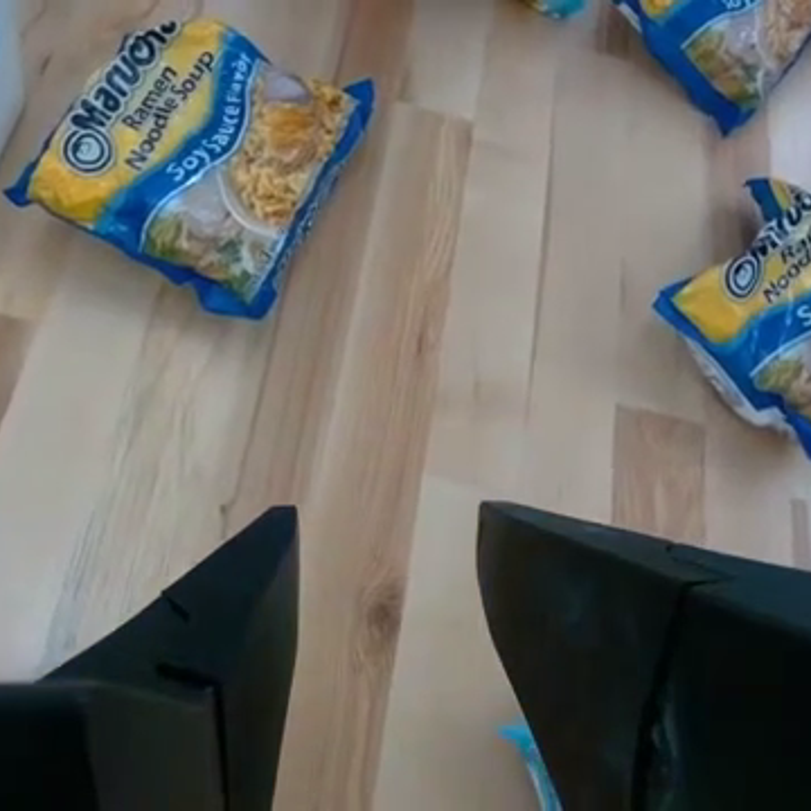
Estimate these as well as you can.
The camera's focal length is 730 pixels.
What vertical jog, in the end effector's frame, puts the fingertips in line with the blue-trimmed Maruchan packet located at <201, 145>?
up: 5.7 centimetres

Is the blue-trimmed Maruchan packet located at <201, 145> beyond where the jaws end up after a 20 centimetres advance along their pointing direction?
yes

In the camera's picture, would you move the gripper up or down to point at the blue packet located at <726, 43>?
up

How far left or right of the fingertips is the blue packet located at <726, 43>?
right: 22.0 centimetres

